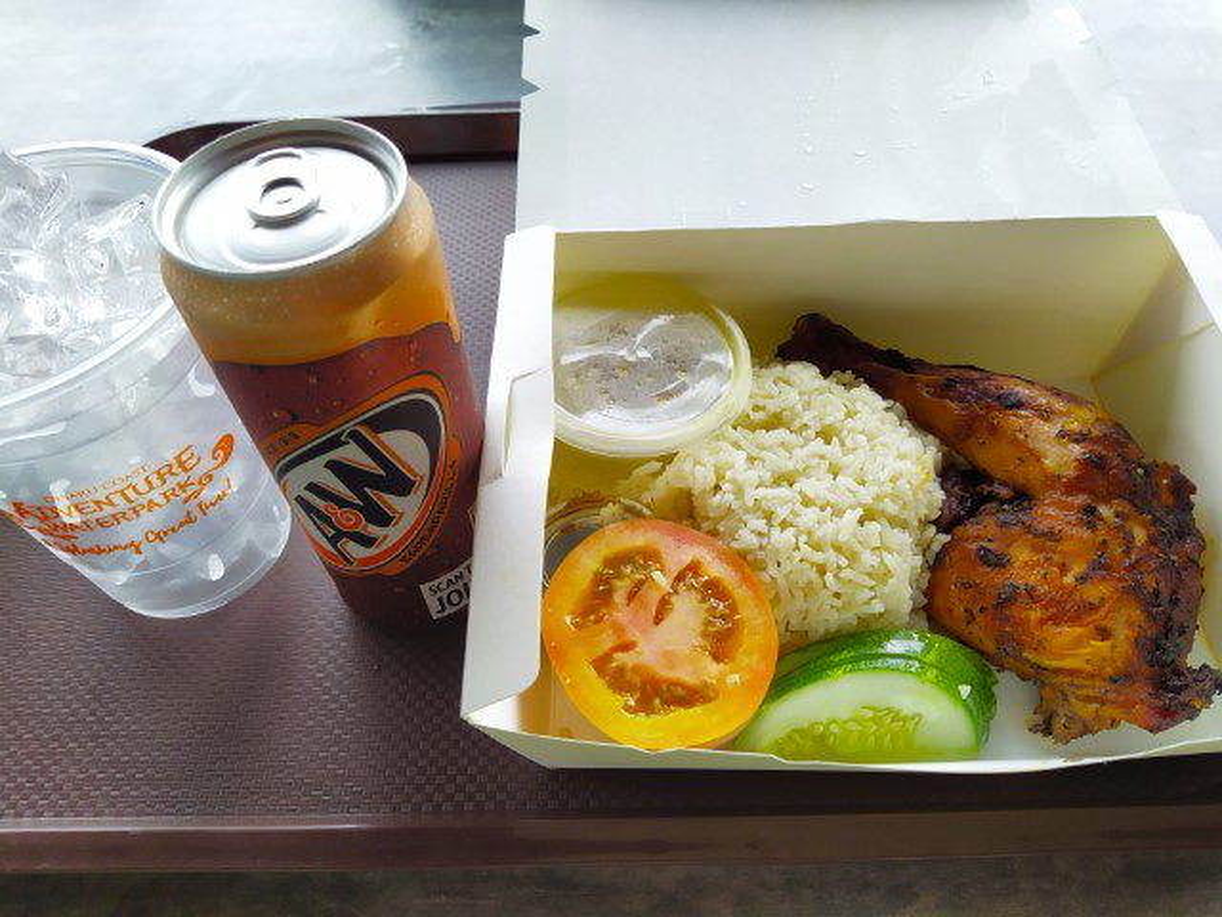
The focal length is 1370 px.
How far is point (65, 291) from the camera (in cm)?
32.8
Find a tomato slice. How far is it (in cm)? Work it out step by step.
Location: (659, 635)
Opposite edges: (568, 556), (753, 711)
Size in the image = √((753 − 568)² + (711 − 556)²) = 241 px
True size ≈ 5.8 cm
Depth = focal length × true size ÷ size in the image = 1370 × 5.8 ÷ 241 = 33.0 cm
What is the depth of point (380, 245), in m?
0.266
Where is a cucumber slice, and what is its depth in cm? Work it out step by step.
Location: (877, 702)
Opposite edges: (747, 725), (991, 690)
Size in the image = √((991 − 747)² + (725 − 690)²) = 246 px
True size ≈ 5.9 cm
Depth = focal length × true size ÷ size in the image = 1370 × 5.9 ÷ 246 = 32.9 cm
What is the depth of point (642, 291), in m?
0.391
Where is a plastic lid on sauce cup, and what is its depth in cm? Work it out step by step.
Location: (644, 367)
Opposite edges: (554, 367), (749, 367)
Size in the image = 749 − 554 = 195 px
True size ≈ 5.4 cm
Depth = focal length × true size ÷ size in the image = 1370 × 5.4 ÷ 195 = 37.9 cm
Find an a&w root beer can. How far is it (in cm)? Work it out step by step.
Location: (335, 348)
Opposite edges: (254, 127), (438, 619)
Size in the image = √((438 − 254)² + (619 − 127)²) = 525 px
True size ≈ 10.8 cm
Depth = focal length × true size ÷ size in the image = 1370 × 10.8 ÷ 525 = 28.2 cm
